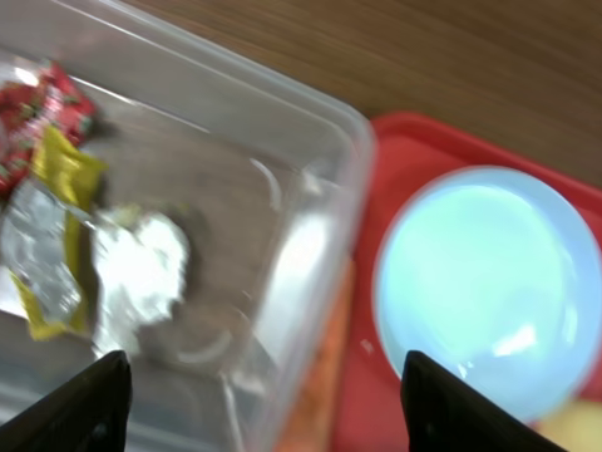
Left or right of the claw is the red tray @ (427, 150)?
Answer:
right
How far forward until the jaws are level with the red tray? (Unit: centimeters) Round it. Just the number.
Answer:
23
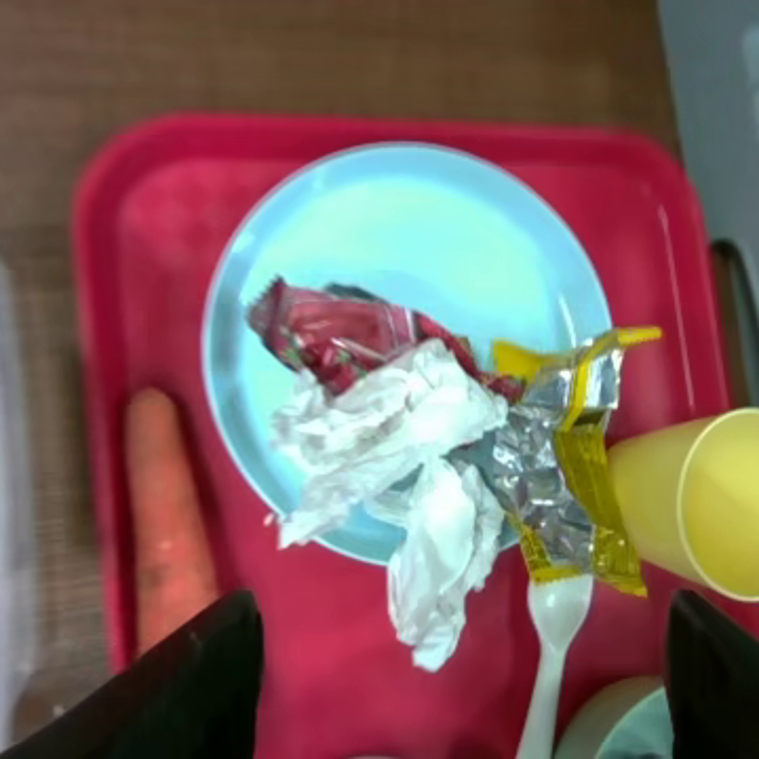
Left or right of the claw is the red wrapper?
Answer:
left
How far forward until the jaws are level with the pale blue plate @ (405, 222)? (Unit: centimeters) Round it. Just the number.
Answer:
25
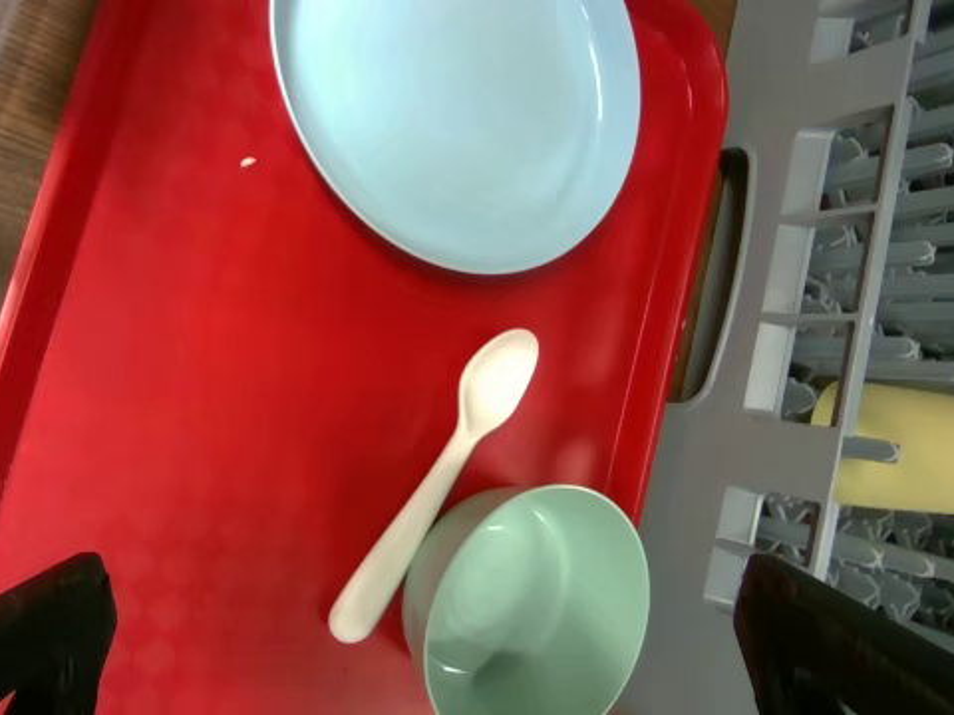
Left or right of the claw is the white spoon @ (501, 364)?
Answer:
right
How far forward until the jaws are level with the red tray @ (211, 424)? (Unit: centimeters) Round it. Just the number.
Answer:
14
